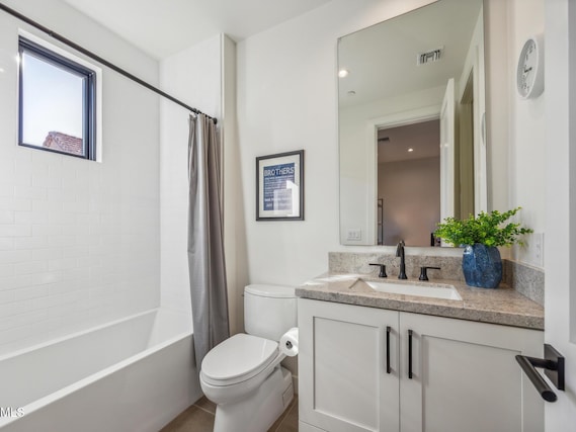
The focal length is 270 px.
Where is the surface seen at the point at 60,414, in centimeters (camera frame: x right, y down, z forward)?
(-100, 87, 115)

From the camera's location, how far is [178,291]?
2.31m

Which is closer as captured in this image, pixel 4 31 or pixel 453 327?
pixel 453 327

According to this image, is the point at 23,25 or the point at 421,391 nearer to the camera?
the point at 421,391

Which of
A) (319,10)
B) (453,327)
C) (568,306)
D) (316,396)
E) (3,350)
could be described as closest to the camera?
(568,306)

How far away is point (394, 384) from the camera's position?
3.67 feet

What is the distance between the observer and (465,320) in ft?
3.35

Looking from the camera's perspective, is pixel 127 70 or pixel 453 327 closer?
pixel 453 327

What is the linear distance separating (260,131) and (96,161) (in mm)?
1275

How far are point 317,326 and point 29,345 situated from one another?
179cm

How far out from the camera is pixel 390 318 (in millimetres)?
1133

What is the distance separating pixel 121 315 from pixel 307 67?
2367 mm

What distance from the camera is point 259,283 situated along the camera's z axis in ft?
6.89

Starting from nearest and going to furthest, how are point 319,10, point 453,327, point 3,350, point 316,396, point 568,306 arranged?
point 568,306 < point 453,327 < point 316,396 < point 3,350 < point 319,10

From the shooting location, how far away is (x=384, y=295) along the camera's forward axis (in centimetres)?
118

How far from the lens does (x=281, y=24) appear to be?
205cm

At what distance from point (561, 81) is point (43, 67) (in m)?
2.68

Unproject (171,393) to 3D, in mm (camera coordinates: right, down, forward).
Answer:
(-730, 1107, 1679)

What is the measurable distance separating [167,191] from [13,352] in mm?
1446

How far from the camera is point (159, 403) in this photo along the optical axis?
1598mm

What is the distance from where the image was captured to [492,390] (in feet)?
3.24

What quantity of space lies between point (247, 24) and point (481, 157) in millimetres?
1819

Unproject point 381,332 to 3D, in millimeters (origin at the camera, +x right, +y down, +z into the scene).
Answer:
(378, 477, 1143)
